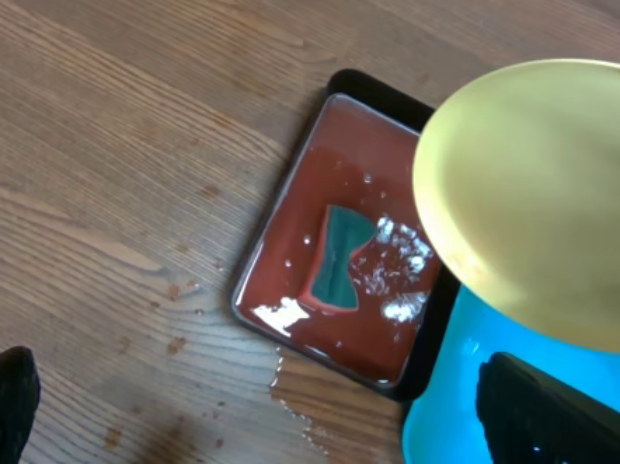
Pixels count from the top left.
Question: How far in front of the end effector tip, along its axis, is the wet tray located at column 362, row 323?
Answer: About 26.3 cm

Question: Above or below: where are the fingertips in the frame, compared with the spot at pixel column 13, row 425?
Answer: Above

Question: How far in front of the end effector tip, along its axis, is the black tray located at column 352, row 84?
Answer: About 39.9 cm

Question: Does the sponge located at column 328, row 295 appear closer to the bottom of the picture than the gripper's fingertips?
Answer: No

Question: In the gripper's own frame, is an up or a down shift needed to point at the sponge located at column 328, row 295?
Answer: Down

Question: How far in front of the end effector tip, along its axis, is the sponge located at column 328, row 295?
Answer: About 25.6 cm

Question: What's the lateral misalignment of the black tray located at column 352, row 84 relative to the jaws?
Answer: Right: 9.3 cm

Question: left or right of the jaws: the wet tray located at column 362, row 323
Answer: Right

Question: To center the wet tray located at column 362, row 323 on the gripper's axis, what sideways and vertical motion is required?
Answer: Right: 9.5 cm and down: 20.5 cm

